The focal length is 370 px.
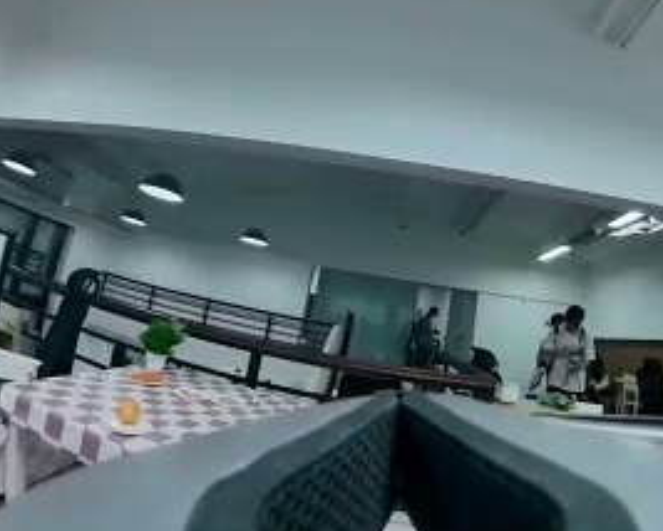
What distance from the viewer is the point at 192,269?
7.82m

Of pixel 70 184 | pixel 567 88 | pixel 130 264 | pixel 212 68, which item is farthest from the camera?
pixel 130 264

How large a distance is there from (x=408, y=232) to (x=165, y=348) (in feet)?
18.76

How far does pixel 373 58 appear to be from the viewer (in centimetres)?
224.5

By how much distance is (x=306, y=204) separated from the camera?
7.35 m

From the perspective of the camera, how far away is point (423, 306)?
7.30m

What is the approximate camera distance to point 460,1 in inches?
87.14

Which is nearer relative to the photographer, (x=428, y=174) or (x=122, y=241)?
(x=428, y=174)

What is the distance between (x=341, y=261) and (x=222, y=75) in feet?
16.13

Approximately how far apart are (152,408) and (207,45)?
2.43 m

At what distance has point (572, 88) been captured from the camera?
2.00 m

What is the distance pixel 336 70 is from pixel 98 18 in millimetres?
2430

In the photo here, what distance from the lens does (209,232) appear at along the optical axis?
25.507 feet

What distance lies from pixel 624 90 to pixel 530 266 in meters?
5.02

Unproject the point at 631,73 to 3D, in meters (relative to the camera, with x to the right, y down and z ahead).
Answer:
(2.135, -1.347, 1.933)

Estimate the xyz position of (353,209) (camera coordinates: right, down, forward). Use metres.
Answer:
(0.420, -1.073, 7.170)

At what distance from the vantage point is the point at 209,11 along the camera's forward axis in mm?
2540

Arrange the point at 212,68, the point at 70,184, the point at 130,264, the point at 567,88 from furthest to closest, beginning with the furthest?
the point at 130,264
the point at 70,184
the point at 212,68
the point at 567,88

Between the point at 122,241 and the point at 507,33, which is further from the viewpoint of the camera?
the point at 122,241

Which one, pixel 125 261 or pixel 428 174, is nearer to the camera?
pixel 428 174

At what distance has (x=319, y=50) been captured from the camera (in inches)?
91.23

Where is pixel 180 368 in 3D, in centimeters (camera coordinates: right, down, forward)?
(-84.0, 57.7, 205.6)

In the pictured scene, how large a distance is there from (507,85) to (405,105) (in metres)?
0.71
